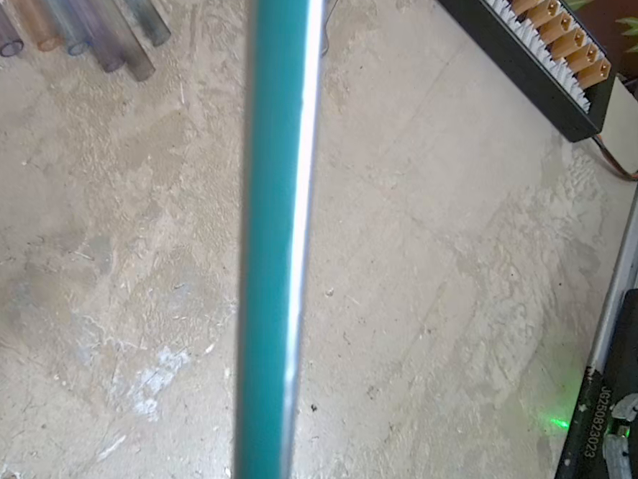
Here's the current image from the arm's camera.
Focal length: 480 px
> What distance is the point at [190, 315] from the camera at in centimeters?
20.6 centimetres
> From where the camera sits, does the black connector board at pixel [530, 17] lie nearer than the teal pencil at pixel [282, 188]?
nope
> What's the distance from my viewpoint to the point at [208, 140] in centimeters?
22.6 centimetres
